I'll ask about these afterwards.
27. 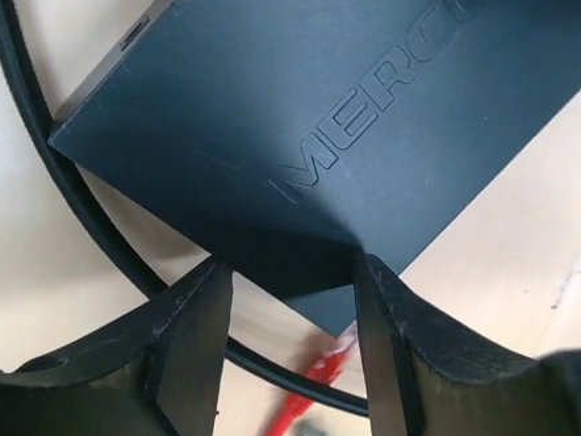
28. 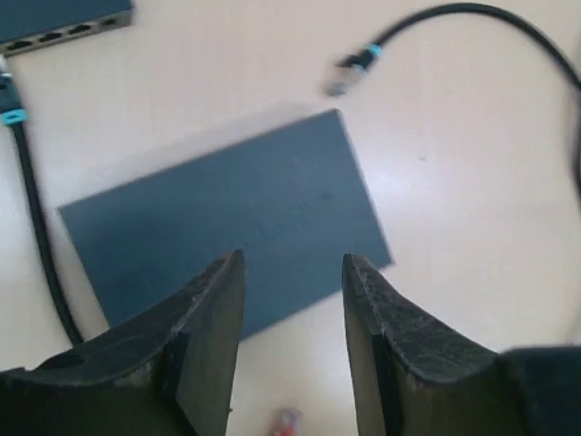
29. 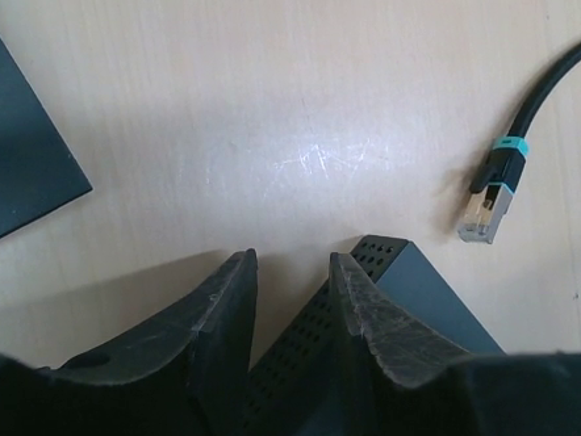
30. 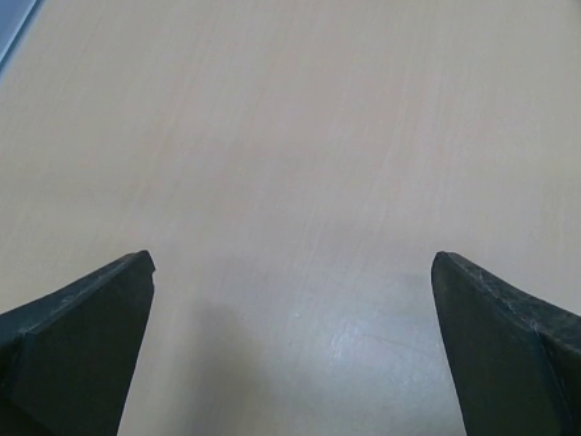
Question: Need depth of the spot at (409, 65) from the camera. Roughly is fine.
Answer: Looks like 0.20 m.

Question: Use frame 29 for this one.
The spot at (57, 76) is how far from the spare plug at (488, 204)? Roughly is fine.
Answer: The distance is about 0.14 m.

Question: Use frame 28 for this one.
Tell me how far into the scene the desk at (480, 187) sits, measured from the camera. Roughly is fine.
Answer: Estimated at 0.36 m.

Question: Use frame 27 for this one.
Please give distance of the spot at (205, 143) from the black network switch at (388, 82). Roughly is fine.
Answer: approx 0.05 m

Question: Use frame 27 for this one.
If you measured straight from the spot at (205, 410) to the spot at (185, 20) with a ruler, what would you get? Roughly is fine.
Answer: Somewhere around 0.09 m.

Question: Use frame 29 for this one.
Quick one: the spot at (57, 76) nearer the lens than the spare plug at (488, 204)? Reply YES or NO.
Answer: YES

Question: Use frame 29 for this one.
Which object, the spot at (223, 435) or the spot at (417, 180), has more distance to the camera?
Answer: the spot at (417, 180)

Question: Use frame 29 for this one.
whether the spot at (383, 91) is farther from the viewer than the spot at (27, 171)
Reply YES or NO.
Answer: YES

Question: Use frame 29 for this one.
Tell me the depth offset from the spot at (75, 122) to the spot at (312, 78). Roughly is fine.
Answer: Around 0.03 m deeper.

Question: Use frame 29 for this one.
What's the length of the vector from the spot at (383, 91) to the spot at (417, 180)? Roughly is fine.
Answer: ~0.03 m

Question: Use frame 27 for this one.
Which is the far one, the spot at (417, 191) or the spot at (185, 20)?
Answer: That's the spot at (417, 191).

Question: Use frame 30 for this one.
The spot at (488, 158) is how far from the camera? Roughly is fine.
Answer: Close to 0.17 m.

